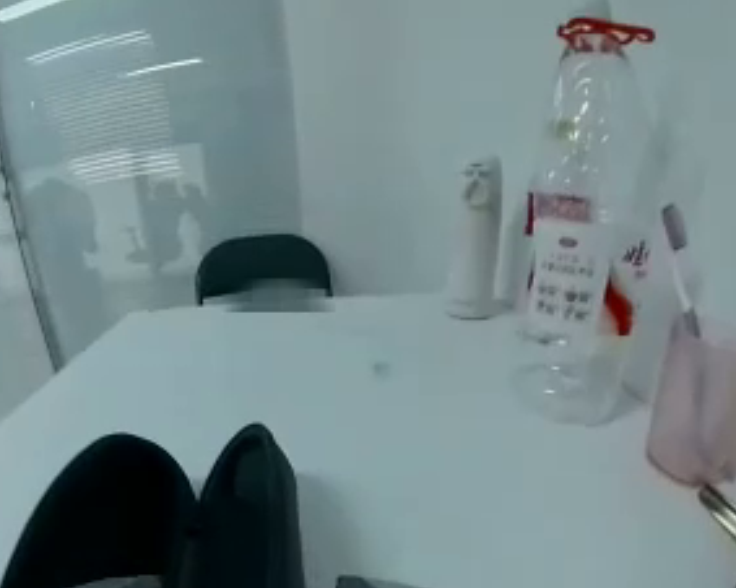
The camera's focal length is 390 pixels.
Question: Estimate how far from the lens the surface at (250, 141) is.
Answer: Estimated at 51.5 in.

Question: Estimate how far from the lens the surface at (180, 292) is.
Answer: Estimated at 54.8 in.

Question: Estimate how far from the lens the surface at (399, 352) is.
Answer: Estimated at 17.2 in.

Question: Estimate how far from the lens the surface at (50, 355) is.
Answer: Estimated at 52.6 in.

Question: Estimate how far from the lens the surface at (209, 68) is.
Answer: Estimated at 48.2 in.

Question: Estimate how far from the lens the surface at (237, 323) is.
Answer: Estimated at 20.4 in.

